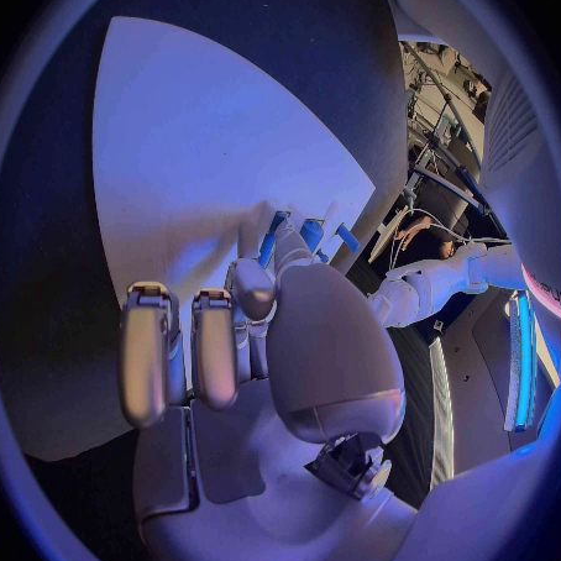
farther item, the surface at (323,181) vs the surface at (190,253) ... the surface at (323,181)
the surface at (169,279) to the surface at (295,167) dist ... 11.8 cm
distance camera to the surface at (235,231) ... 12.2 cm
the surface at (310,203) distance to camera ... 16.7 cm
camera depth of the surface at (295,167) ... 12.1 cm
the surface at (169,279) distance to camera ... 10.2 cm
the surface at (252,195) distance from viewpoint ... 11.1 cm
